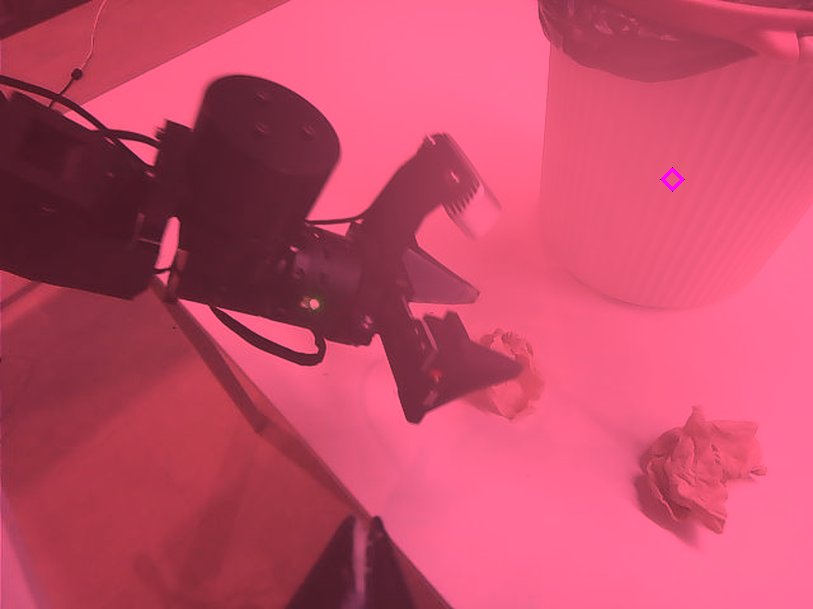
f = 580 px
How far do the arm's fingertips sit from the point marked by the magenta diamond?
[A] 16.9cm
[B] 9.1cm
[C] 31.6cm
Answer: [C] 31.6cm
